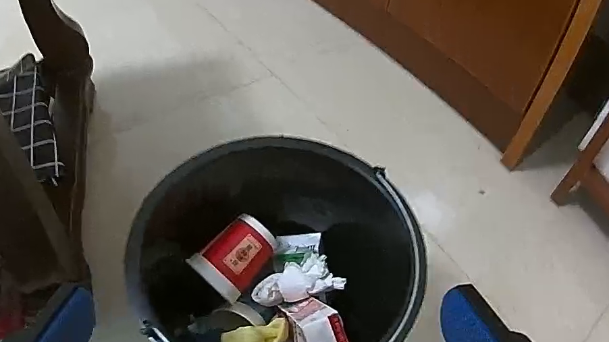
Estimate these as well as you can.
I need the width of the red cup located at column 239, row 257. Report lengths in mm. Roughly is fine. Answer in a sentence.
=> The true width of the red cup located at column 239, row 257 is 81 mm.
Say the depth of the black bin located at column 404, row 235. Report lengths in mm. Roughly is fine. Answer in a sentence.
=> From where the picture was taken, the black bin located at column 404, row 235 is about 339 mm away.
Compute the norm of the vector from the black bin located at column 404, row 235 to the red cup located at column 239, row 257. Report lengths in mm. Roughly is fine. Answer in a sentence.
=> A string stretched from the black bin located at column 404, row 235 to the red cup located at column 239, row 257 would measure 164 mm.
